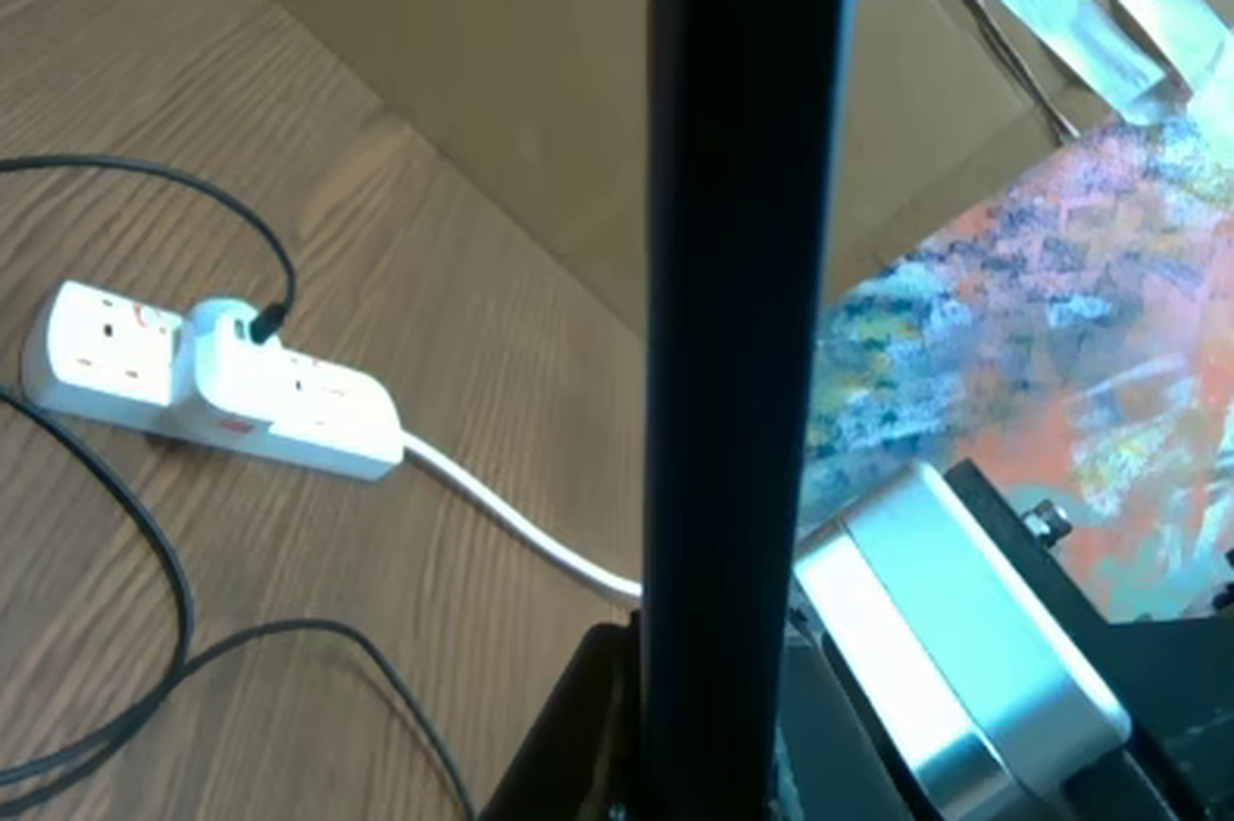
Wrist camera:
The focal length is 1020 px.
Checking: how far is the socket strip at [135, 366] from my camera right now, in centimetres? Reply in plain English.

The socket strip at [135, 366] lies at roughly 48.4 centimetres from the camera.

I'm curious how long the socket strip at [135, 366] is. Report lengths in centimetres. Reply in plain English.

In the real world, the longest dimension of the socket strip at [135, 366] is about 20.3 centimetres.

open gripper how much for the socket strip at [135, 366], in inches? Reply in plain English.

To grasp the socket strip at [135, 366], the gripper must open about 2.8 inches.

